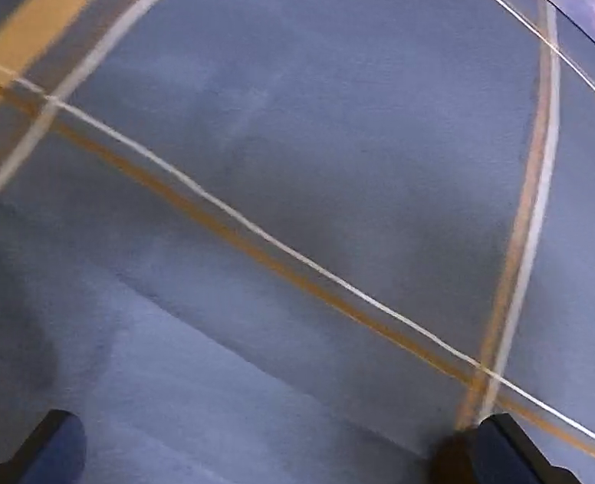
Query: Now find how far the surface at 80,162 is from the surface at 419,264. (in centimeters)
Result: approx. 12.7 centimeters
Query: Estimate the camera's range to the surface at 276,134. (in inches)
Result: approx. 6.7 inches
